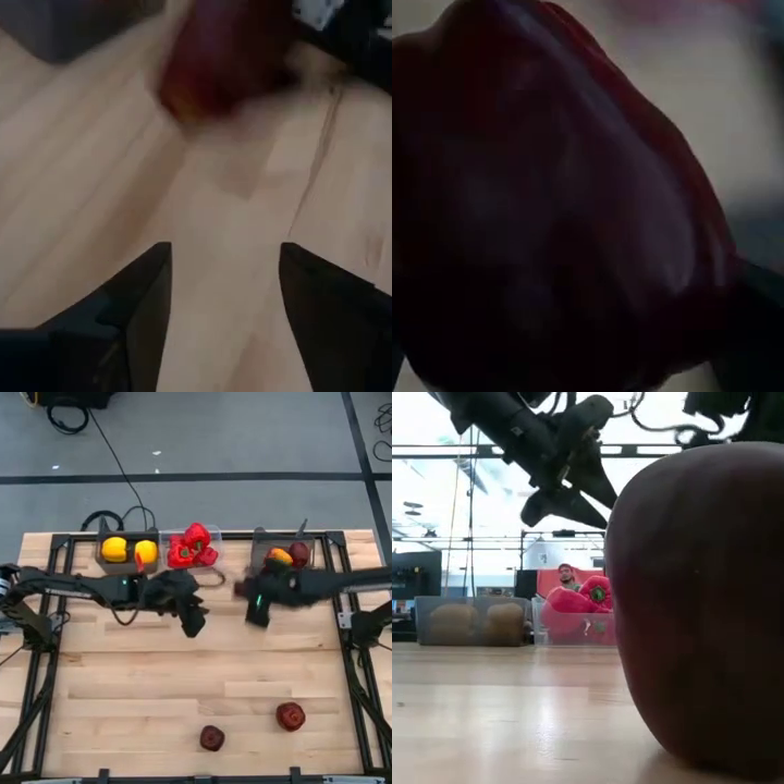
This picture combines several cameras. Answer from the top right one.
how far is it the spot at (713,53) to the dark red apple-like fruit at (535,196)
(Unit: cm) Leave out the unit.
29
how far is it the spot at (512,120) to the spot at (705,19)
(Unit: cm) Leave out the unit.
29
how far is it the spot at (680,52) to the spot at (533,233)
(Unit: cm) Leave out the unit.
27
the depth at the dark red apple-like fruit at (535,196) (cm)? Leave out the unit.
7
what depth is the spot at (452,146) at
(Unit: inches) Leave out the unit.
3
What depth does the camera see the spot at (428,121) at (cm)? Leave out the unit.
7
